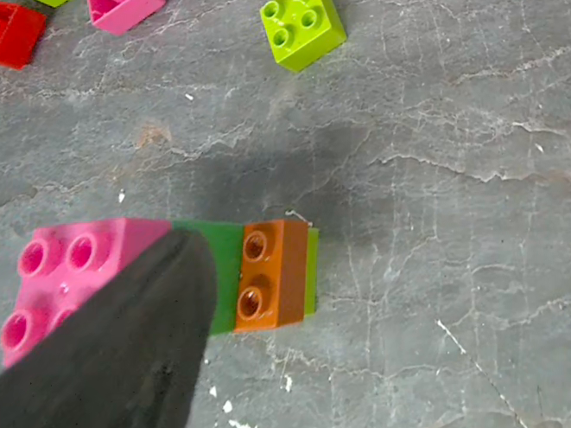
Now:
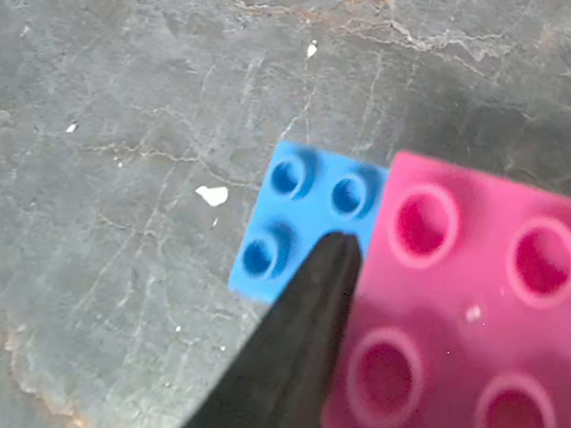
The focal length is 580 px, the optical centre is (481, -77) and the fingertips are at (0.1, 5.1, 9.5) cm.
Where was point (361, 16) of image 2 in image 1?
[150, 156]
